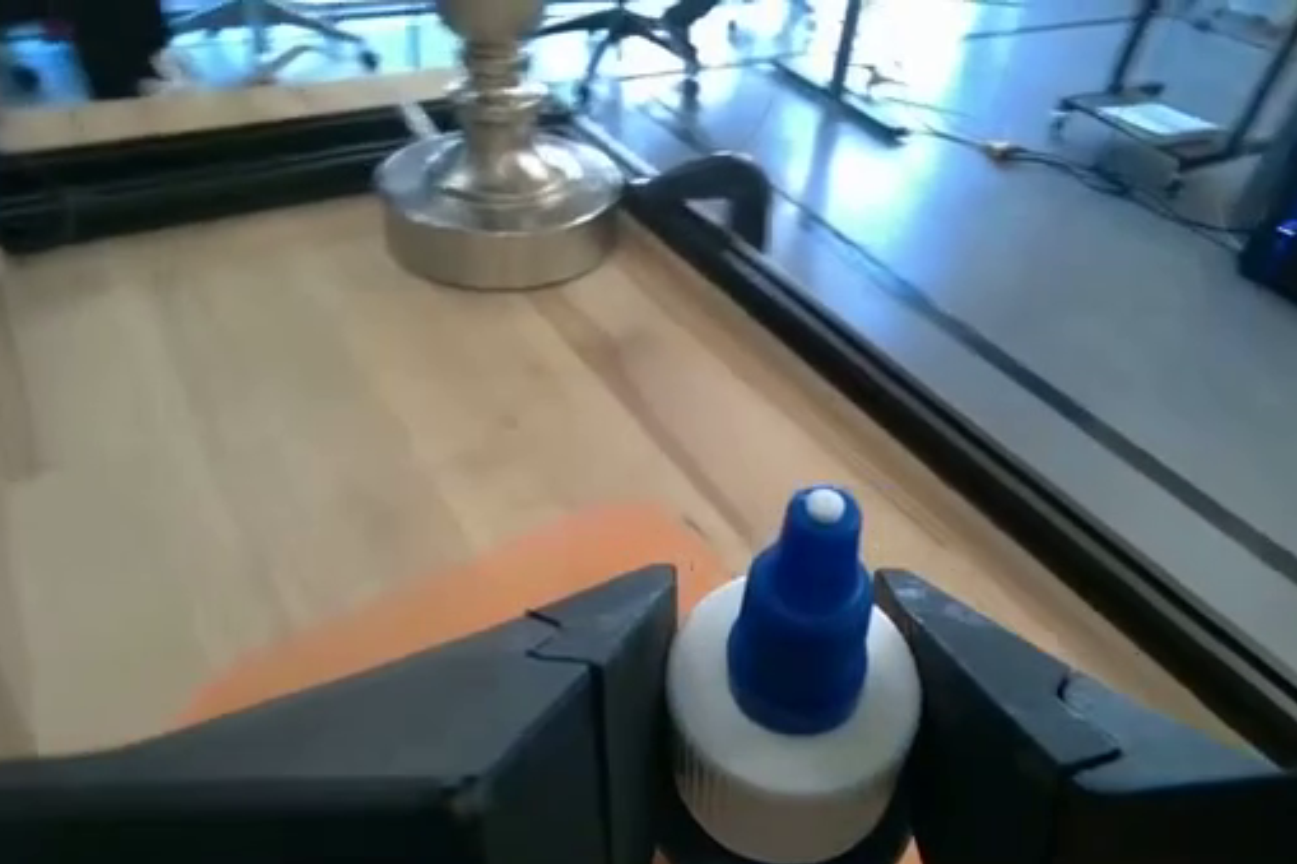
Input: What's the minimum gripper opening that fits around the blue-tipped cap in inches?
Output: About 0.5 inches.
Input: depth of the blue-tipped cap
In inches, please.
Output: Estimated at 3.0 inches.
